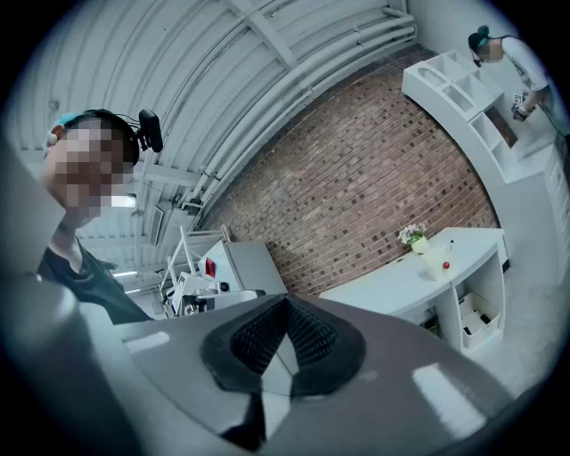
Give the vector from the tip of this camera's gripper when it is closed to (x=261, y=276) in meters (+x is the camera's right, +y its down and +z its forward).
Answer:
(-0.198, 0.378, 1.038)

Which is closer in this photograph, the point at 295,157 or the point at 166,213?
the point at 295,157

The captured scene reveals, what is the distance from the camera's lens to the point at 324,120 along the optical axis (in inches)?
44.33

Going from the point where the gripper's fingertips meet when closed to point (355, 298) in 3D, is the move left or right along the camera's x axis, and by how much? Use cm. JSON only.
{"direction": "right", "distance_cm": 43.6}

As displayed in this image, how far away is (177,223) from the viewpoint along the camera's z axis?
200.9cm

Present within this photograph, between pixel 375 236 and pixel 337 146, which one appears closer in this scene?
pixel 375 236

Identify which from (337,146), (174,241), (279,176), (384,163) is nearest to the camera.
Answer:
(384,163)

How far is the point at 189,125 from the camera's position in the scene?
112.2 cm

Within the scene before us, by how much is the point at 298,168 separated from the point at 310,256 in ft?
2.846

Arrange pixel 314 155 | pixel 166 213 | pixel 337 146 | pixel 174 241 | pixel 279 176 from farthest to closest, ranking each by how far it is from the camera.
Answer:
1. pixel 174 241
2. pixel 166 213
3. pixel 279 176
4. pixel 314 155
5. pixel 337 146

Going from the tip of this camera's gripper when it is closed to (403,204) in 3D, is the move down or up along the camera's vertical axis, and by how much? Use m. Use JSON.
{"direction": "up", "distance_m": 0.234}

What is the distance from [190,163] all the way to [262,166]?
1.067m

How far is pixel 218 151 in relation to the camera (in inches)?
50.63

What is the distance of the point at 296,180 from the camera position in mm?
1306

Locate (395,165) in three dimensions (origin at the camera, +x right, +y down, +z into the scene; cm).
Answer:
(89.3, -50.4, 84.3)

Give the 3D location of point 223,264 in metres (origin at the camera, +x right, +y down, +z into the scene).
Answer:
(-0.466, 0.279, 0.969)

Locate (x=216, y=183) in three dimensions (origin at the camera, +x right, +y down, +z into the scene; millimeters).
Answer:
(-902, -587, 1644)

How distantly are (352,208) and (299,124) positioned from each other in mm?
1084

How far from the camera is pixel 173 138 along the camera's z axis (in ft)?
3.751

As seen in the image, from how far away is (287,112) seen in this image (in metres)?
1.179

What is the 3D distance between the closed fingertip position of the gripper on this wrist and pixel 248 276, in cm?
102.6

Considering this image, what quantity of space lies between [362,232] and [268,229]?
3.085 feet

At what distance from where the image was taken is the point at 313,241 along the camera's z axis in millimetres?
1223

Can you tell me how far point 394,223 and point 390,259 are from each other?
11.36 inches

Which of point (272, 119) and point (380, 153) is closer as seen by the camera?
point (380, 153)

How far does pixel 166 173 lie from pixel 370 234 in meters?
2.373

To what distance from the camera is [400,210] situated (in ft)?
2.787
